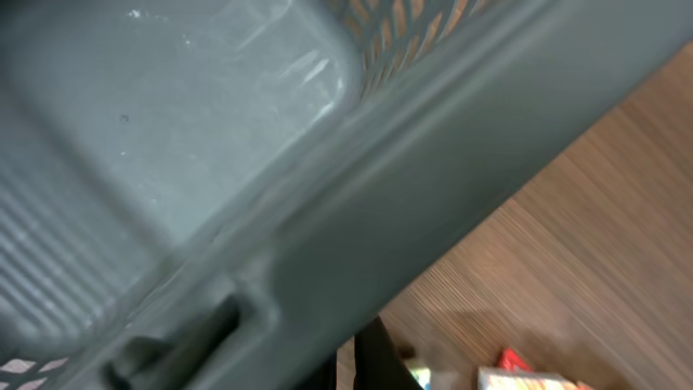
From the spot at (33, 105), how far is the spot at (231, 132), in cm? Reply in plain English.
Taking depth into account, the spot at (33, 105) and the spot at (231, 132) are 16.2 centimeters apart.
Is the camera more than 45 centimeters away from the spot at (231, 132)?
no
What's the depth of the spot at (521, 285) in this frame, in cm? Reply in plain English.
The estimated depth of the spot at (521, 285) from the camera is 34.0 centimeters.
